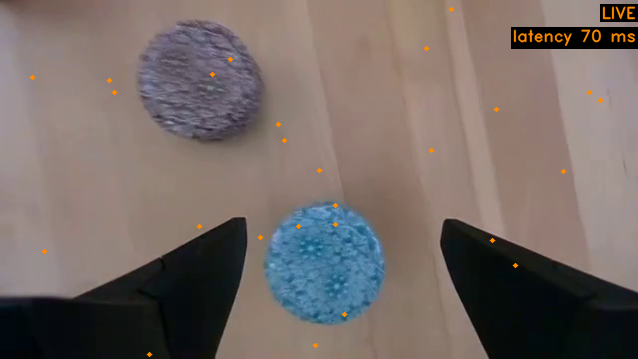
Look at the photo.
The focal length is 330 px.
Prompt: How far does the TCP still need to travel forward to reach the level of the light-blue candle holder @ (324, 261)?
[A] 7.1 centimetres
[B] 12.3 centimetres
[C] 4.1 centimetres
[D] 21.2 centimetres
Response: [C] 4.1 centimetres

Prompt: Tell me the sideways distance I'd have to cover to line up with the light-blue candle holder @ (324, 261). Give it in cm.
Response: 0.7 centimetres left

